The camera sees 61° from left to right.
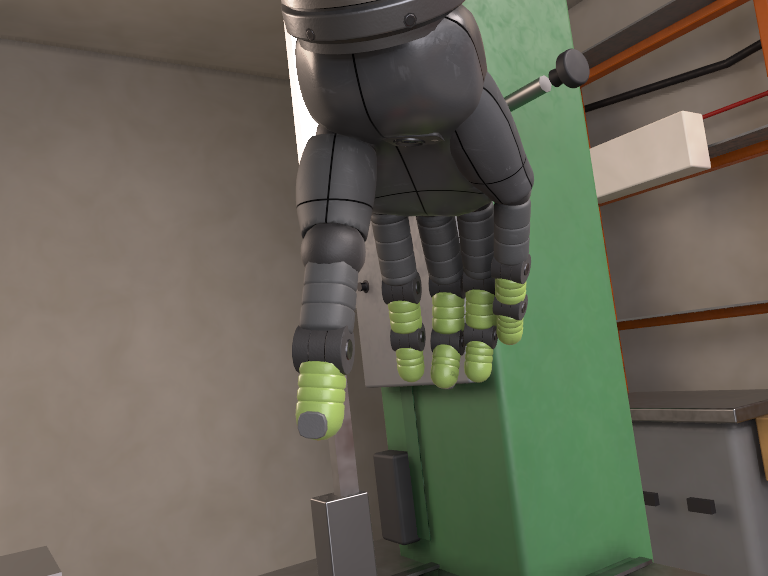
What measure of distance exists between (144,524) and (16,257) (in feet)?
5.52

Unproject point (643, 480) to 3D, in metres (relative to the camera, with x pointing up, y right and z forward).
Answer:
(-0.856, 1.155, 2.894)

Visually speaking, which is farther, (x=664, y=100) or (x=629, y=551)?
(x=664, y=100)

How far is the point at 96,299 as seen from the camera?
3814 millimetres

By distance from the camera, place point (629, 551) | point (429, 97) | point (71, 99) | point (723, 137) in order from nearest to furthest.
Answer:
point (429, 97)
point (629, 551)
point (723, 137)
point (71, 99)

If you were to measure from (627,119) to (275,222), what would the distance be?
2.35m

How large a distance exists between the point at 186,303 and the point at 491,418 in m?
3.35

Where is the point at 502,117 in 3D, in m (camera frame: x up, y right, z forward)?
(0.058, 0.041, 0.223)

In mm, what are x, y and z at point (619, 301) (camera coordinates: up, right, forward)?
(-82, 1435, 3964)

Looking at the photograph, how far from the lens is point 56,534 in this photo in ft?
11.57

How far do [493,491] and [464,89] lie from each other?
961 millimetres

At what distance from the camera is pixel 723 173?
11.138 ft

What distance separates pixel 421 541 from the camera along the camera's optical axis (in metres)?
1.25

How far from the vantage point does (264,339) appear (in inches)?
170.63

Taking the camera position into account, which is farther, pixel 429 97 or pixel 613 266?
pixel 613 266

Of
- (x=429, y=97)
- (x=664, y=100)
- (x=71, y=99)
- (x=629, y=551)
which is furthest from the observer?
(x=71, y=99)

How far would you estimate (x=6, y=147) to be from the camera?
3681mm

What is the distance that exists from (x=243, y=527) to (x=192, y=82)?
290.9 cm

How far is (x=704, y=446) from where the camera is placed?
264.7 centimetres

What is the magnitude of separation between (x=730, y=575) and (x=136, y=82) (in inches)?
162.77

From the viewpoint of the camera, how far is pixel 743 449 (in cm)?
255.2

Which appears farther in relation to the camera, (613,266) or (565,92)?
(613,266)

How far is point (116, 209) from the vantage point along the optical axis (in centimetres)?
395.1
